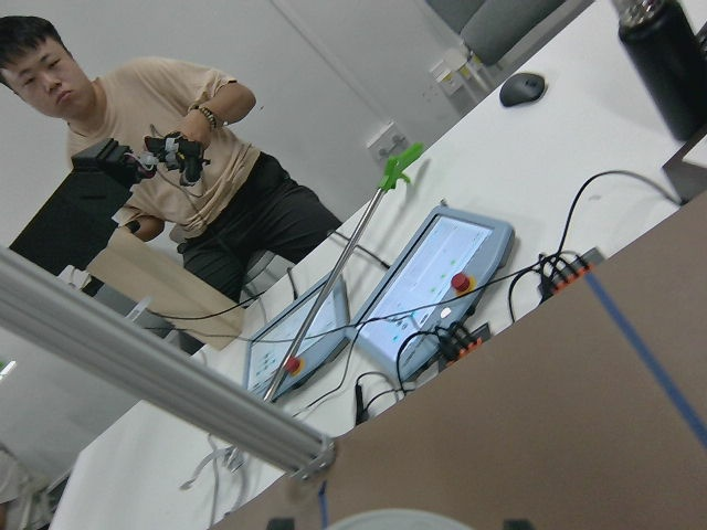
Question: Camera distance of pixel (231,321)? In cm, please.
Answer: approx. 131.5cm

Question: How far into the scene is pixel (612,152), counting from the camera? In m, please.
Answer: approx. 0.770m

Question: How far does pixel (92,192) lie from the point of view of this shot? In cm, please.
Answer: approx. 108.0cm

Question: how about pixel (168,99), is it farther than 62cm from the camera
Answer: yes

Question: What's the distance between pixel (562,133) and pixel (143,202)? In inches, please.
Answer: approx. 51.4in

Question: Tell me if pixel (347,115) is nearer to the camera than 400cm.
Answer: yes

